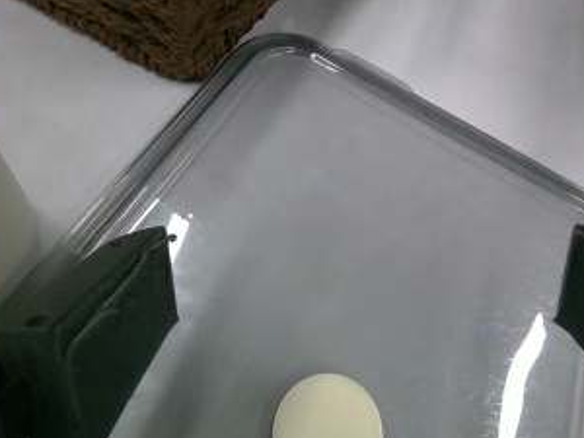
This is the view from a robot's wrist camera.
the spot at (522,291) distance from the small cream round disc located at (328,415) ... 10 centimetres.
the small cream round disc located at (328,415) z-depth ... 13 centimetres.
the spot at (522,291) or the spot at (551,92) farther away ... The spot at (551,92).
sensor-to-spot at (250,119) distance ... 18 centimetres.
the spot at (86,49) distance from lens ... 18 centimetres.
